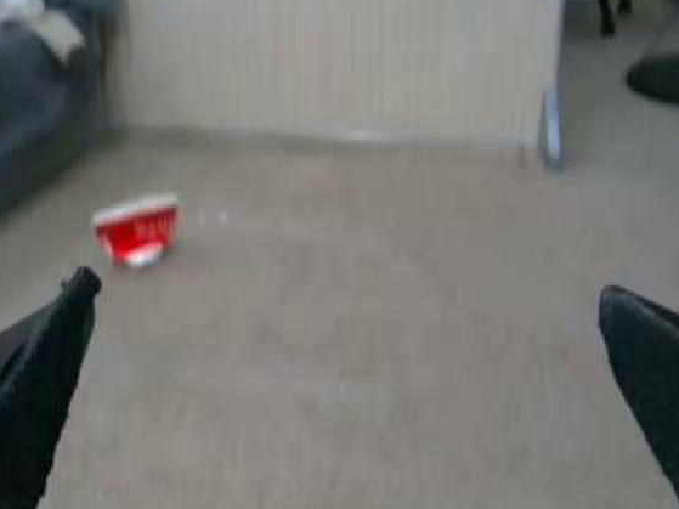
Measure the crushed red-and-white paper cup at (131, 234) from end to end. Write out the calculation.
True size ≈ 13.4 cm
Opposite edges: (100, 242), (175, 225)
Apparent size = √((175 - 100)² + (242 - 225)²) = 77 px
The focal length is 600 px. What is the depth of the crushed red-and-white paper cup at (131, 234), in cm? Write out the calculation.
Distance from the camera = focal length × true size / apparent size = 600 × 13.4 / 77 = 104.4 cm
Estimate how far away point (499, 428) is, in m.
0.736
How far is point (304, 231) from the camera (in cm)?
116.5
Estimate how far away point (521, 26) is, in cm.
132.6
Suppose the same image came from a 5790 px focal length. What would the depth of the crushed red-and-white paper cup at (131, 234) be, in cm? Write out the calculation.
Distance from the camera = focal length × true size / apparent size = 5790 × 13.4 / 77 = 1007.6 cm
